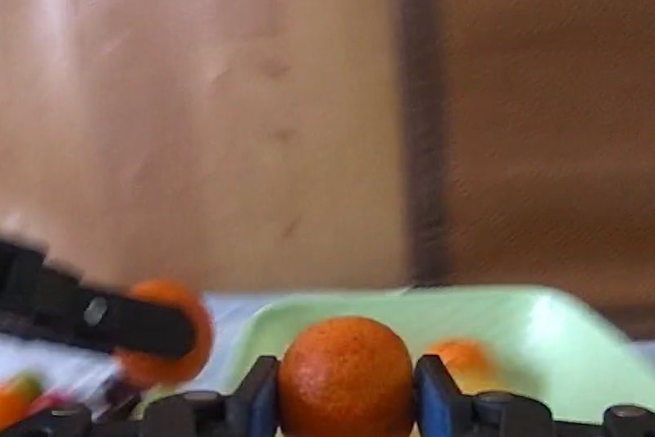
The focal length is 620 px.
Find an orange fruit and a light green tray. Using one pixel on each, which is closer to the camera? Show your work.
Orange fruit: pixel (347, 370), depth ≈ 12.1 cm
Light green tray: pixel (557, 352), depth ≈ 30.3 cm
Comparison: 12.1 < 30.3
Closer to the camera: orange fruit
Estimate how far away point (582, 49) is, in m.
0.420
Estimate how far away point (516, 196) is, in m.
0.460
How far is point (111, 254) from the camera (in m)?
0.550
